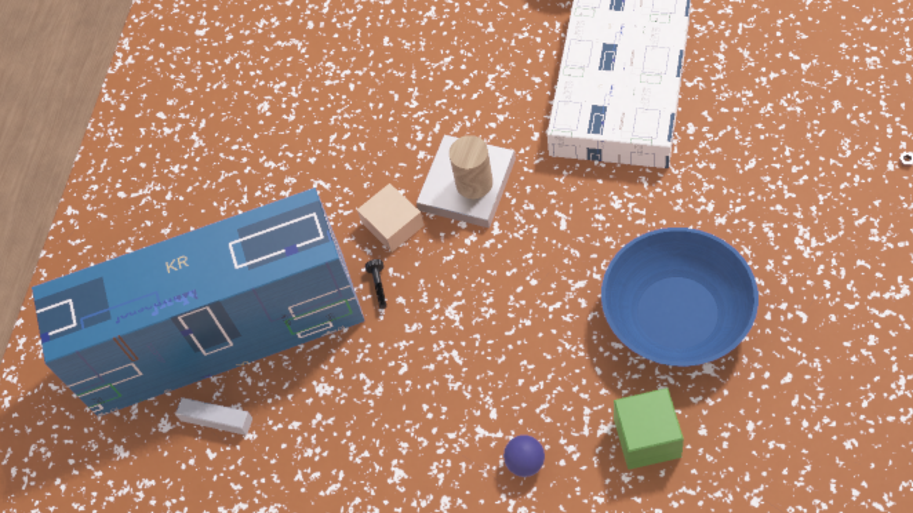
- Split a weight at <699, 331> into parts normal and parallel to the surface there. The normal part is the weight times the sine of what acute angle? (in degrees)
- Approximately 89 deg.
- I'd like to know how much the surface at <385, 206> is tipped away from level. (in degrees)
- Approximately 0 deg.
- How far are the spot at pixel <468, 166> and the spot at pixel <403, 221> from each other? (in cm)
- Approximately 6.8 centimeters.
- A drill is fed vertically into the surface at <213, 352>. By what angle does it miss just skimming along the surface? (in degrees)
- Approximately 0 deg.
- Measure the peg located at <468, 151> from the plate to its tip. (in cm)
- Approximately 4.4 centimeters.
